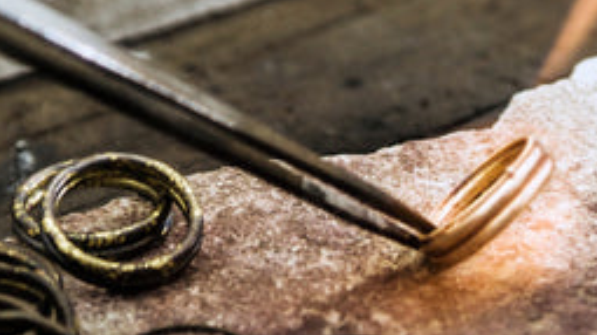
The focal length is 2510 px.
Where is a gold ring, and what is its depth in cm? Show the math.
Position in the image: (118, 179)
Edges: (43, 207), (202, 233)
Apparent size = √((202 - 43)² + (233 - 207)²) = 161 px
Real size ≈ 2.1 cm
Depth = focal length × real size / apparent size = 2510 × 2.1 / 161 = 32.7 cm
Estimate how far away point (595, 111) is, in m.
0.363
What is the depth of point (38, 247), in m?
0.330
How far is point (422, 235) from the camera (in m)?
0.328
